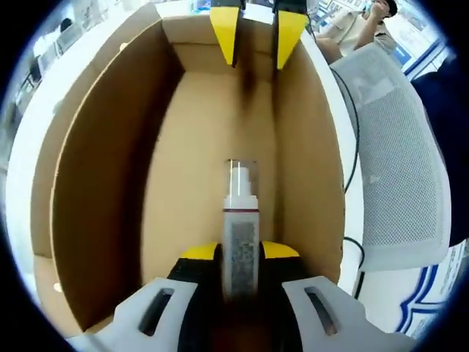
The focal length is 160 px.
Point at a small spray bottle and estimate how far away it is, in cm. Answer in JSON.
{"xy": [239, 270], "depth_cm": 9.2}
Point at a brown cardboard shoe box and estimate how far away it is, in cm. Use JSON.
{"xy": [155, 130], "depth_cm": 13.9}
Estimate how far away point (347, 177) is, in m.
0.174
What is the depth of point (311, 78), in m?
0.090
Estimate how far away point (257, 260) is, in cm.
9.6
